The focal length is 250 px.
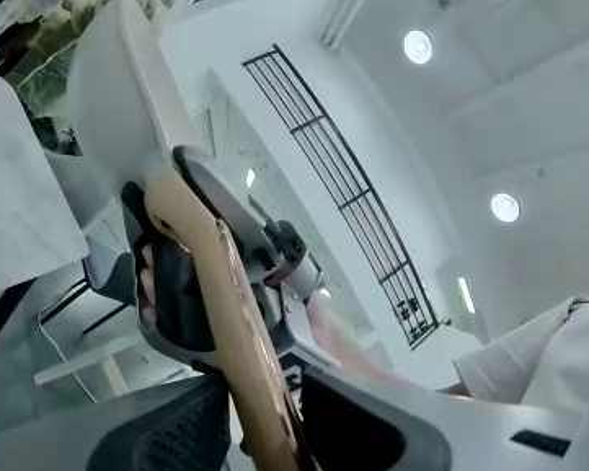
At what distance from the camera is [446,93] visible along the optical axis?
3.584m

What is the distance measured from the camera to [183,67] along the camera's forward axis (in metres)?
3.088

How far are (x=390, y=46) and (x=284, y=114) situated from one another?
2.206m

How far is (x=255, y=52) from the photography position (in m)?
3.755

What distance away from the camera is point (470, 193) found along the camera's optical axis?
14.340ft

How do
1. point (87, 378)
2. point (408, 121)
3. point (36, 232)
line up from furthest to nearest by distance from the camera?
point (408, 121) → point (87, 378) → point (36, 232)

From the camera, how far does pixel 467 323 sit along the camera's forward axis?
16.787ft

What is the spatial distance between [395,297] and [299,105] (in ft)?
12.607

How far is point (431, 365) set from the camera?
427.1 cm

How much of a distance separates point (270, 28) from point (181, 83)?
1.665 meters

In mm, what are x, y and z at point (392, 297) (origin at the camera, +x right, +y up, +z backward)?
(1842, -1130, -4413)

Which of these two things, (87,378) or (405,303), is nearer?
(87,378)

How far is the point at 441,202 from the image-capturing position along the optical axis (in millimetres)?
4819

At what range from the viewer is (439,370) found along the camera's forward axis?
4.263 metres

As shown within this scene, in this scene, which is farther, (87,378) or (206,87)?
(206,87)

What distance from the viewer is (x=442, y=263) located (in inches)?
192.94

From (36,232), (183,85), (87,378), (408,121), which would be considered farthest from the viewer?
(408,121)

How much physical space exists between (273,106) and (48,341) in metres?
4.140

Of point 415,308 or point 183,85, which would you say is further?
point 415,308

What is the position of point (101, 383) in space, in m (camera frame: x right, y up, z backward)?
(-1.166, -0.905, -1.080)

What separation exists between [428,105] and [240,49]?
328.9cm

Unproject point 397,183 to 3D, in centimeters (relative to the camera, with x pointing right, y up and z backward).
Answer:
(196.2, 100.6, -459.2)

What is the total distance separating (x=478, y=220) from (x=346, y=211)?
281.0cm
